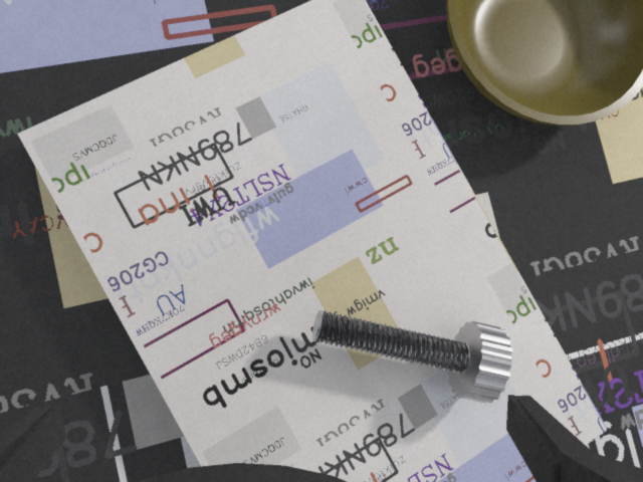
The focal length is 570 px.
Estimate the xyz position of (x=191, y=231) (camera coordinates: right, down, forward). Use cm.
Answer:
(-4.1, -0.3, 17.9)

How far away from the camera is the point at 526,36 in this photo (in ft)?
0.724

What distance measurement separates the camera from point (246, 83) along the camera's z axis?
188mm

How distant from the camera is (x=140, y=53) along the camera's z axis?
0.198 metres

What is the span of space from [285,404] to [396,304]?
4.8cm

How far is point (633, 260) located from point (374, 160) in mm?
114

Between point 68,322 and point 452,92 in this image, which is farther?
point 452,92

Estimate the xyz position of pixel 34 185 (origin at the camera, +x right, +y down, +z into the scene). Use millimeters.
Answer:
(-95, -18, 188)

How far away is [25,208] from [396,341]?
12.7 centimetres

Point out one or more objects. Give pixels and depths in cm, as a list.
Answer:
- bolt [465,357]: 17.3 cm
- book [291,228]: 18.5 cm
- bowl [551,55]: 22.1 cm

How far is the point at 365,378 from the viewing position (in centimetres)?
18.4

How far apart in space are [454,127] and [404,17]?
4.6 centimetres

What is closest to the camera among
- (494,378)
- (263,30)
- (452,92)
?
(494,378)

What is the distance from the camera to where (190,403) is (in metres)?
0.174

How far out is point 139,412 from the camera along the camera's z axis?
185 millimetres

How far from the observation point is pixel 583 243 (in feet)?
0.719

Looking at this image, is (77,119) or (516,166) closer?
(77,119)

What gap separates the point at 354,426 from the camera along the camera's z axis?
181 millimetres
